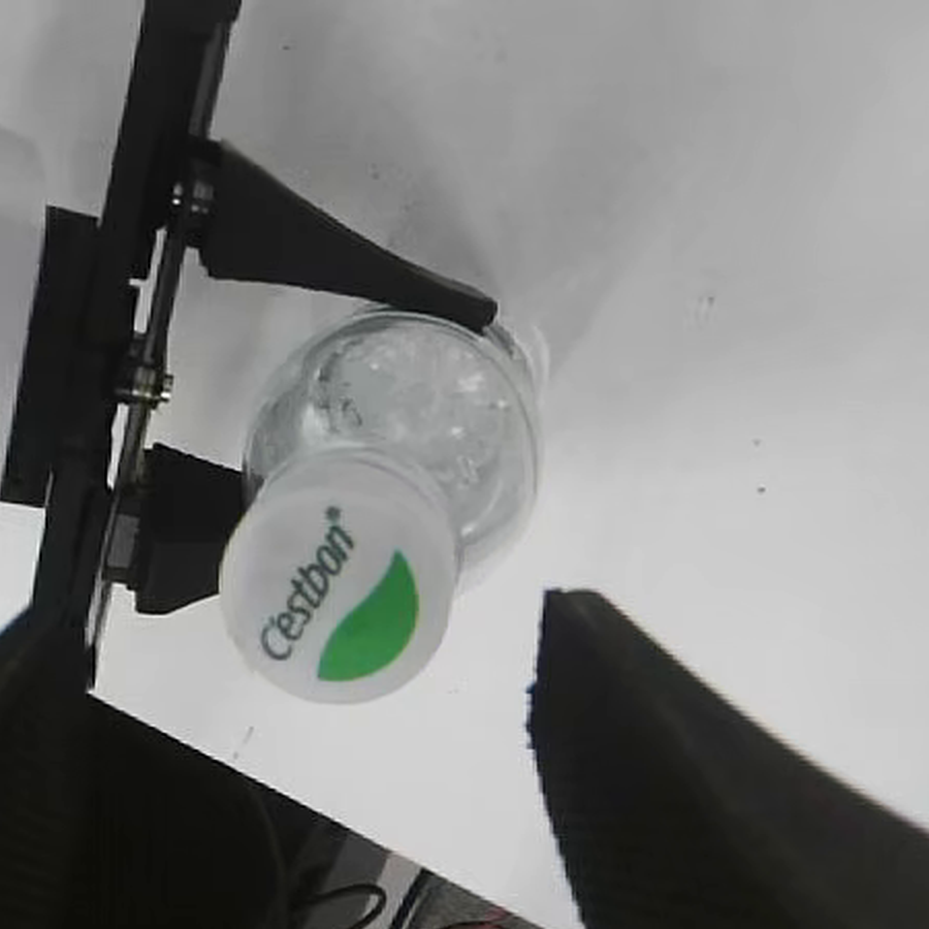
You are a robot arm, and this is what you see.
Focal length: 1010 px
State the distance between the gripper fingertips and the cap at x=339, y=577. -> Around 17 mm, I'd say.
